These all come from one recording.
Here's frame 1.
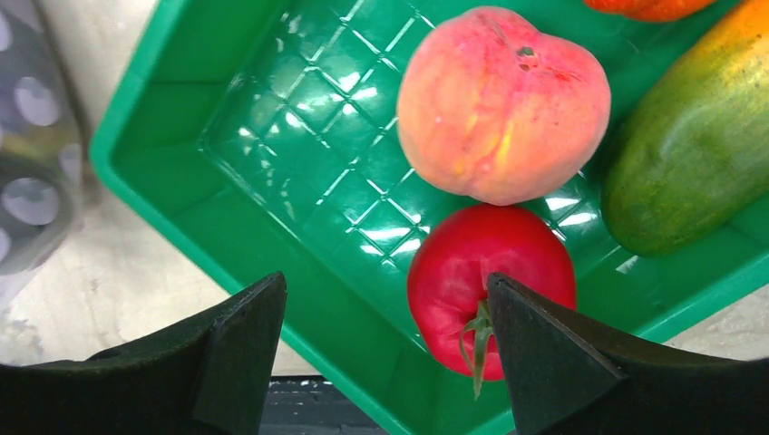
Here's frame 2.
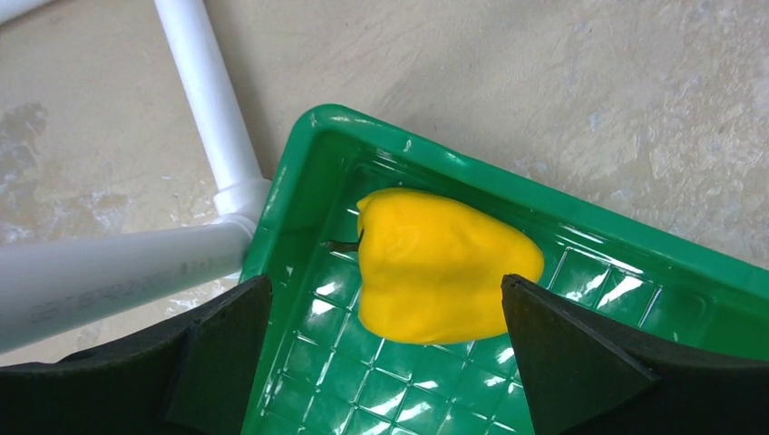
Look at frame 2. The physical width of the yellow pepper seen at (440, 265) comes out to 8.4 centimetres.
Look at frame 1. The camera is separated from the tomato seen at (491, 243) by 16.2 centimetres.
